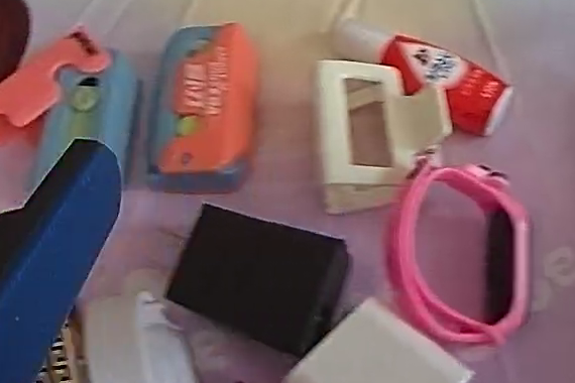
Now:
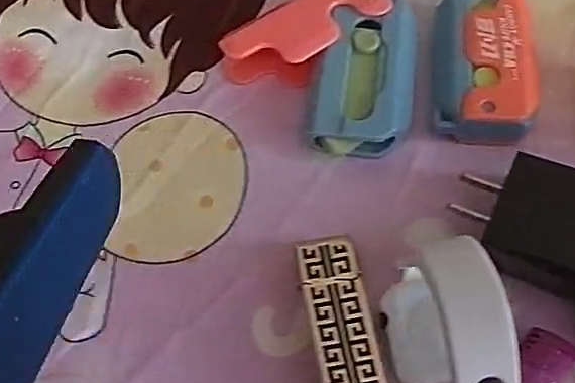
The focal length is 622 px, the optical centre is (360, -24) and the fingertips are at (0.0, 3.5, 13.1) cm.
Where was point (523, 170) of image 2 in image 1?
[207, 222]
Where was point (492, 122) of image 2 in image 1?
[189, 173]
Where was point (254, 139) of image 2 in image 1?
[1, 198]
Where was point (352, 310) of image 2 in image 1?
[59, 358]
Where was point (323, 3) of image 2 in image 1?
[48, 65]
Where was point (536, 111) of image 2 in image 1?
[245, 156]
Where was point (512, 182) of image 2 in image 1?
[197, 235]
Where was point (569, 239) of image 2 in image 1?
[253, 294]
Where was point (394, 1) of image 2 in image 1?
[113, 56]
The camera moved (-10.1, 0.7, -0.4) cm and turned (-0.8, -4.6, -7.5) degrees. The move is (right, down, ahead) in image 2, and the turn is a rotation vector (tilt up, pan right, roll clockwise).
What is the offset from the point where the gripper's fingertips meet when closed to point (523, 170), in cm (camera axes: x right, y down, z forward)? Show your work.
In image 1: (207, 222)
Lens distortion: too large to triangulate
Depth by eye ≈ 19.9 cm
Right of the camera ≈ 5.5 cm
Down from the camera ≈ 6.6 cm
From the fingertips = (right, down, depth) − fingertips = (5.5, 6.6, 19.9) − (0.0, 3.5, 13.1) = (5.5, 3.1, 6.8) cm
Would closing now pinch that exact spot? no
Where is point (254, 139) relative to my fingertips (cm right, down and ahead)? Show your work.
In image 1: (1, 198)
Lens distortion: too large to triangulate
Depth by eye ≈ 23.0 cm
Right of the camera ≈ -4.1 cm
Down from the camera ≈ 6.2 cm
From the fingertips = (right, down, depth) − fingertips = (-4.1, 6.2, 23.0) − (0.0, 3.5, 13.1) = (-4.1, 2.7, 9.9) cm
Would closing now pinch that exact spot? no
